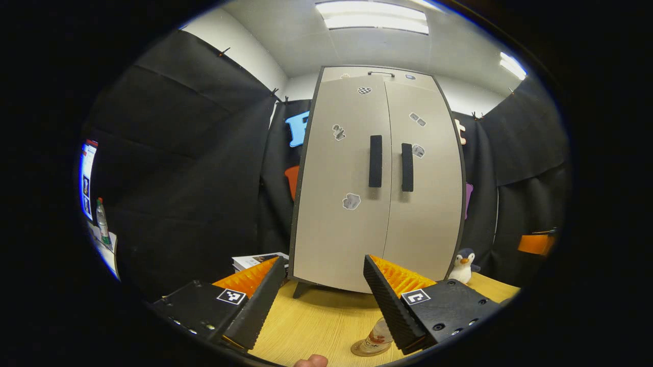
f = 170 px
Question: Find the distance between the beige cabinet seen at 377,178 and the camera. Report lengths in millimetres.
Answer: Roughly 413 mm.

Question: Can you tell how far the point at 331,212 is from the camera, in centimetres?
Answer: It's 44.1 cm away.

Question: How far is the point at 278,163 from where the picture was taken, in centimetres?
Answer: It's about 118.9 cm away.

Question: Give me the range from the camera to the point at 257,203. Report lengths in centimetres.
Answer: It's roughly 114.3 cm from the lens.

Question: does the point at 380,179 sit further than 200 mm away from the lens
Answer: yes

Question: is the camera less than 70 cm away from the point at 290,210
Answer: no

